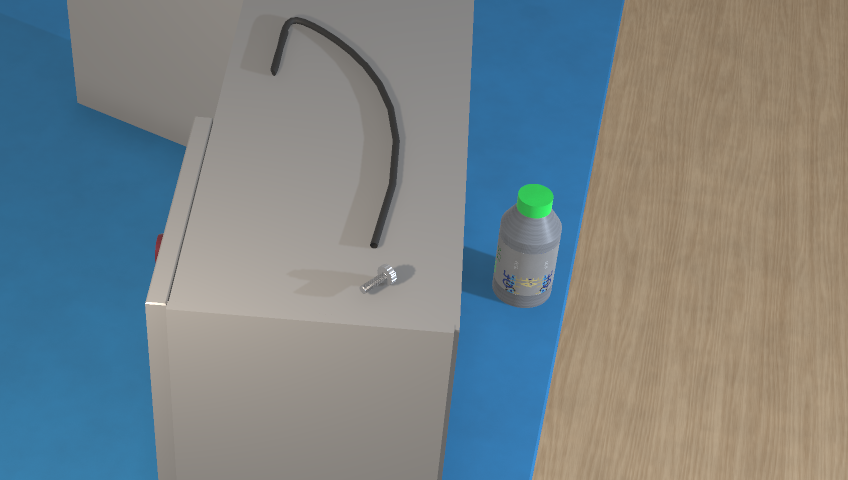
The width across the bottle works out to 5.0 cm.
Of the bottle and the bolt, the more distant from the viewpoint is the bottle.
